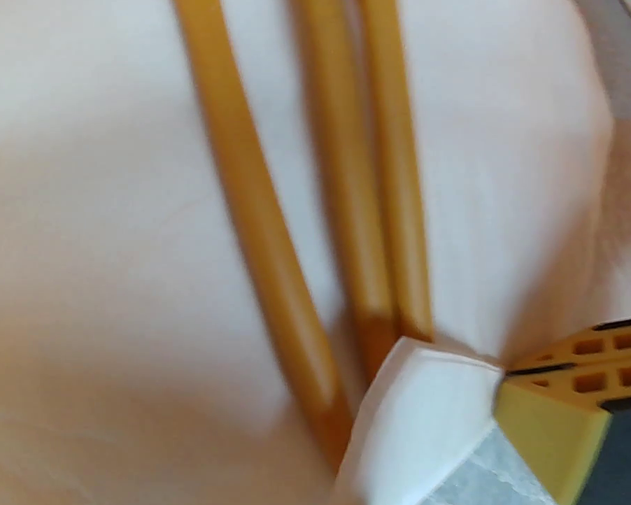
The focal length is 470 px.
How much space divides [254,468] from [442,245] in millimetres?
62

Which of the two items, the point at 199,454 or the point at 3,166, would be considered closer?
the point at 3,166

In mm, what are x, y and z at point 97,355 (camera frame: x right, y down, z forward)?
(-33, 15, 64)

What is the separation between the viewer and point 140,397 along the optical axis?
0.069 metres

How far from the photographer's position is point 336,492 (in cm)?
8.8

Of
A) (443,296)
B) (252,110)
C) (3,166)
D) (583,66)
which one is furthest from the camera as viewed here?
(583,66)

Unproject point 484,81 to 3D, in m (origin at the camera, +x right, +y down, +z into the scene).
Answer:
(0.040, -0.043, 0.105)

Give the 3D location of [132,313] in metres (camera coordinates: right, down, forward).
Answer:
(-0.028, 0.009, 0.067)

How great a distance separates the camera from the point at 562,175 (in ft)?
0.438

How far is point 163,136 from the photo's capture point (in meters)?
0.066

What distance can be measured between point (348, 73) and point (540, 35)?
8.5 cm

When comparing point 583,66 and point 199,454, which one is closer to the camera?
point 199,454

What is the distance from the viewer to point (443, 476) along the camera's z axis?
0.113 metres

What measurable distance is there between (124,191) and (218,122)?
0.017 metres

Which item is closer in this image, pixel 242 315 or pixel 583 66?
pixel 242 315

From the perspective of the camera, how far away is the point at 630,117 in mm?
169

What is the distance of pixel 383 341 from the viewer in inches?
3.51

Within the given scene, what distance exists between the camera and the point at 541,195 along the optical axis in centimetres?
12.6

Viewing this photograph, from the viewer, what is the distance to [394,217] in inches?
3.32

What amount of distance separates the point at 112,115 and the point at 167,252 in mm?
23

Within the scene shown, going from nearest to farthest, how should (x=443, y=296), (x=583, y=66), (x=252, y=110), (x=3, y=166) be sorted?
(x=3, y=166), (x=252, y=110), (x=443, y=296), (x=583, y=66)

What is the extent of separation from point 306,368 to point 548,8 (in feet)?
0.433
